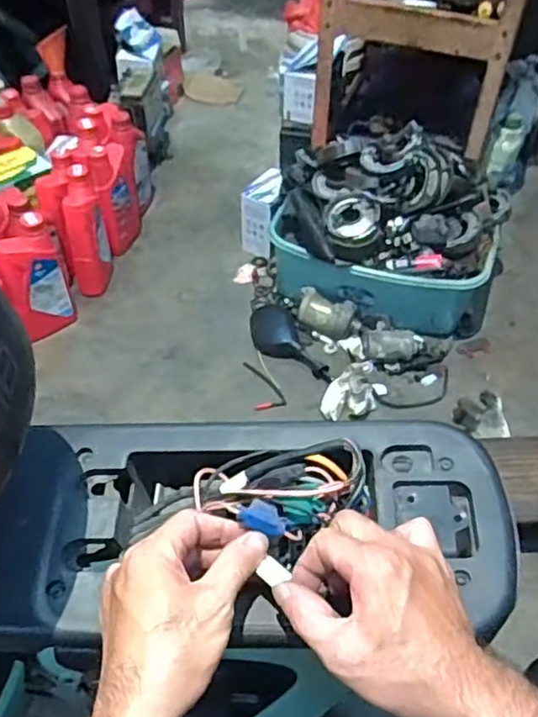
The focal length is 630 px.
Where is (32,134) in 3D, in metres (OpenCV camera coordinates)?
(-0.538, -0.495, 1.552)

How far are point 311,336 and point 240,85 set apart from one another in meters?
1.275

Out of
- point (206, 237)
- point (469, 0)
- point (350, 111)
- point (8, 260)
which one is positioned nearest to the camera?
point (8, 260)

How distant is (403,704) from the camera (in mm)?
298

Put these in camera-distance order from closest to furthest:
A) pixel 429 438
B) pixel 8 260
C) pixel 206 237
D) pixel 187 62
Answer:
1. pixel 429 438
2. pixel 8 260
3. pixel 206 237
4. pixel 187 62

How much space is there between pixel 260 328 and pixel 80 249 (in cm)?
41.1

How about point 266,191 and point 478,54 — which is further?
point 266,191

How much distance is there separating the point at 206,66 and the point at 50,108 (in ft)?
2.656

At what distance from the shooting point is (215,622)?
0.321 metres

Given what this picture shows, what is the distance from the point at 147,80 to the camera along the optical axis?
1.741 metres

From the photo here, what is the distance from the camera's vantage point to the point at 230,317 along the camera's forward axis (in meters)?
1.412

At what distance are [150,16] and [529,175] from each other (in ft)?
4.103

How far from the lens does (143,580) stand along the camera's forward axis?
33.1 centimetres

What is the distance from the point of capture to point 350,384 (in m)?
1.199

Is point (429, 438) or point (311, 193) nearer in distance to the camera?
point (429, 438)

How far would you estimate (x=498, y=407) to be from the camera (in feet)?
3.931

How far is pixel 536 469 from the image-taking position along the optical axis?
3.238 feet

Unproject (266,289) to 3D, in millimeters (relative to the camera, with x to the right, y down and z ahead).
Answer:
(-4, -144, 1469)

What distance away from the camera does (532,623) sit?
0.904 metres

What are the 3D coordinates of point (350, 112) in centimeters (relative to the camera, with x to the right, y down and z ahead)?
(21.0, -61.9, 177.3)

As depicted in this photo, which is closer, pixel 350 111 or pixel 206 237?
pixel 206 237

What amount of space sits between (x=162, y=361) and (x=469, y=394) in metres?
0.611

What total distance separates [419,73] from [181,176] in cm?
70.8
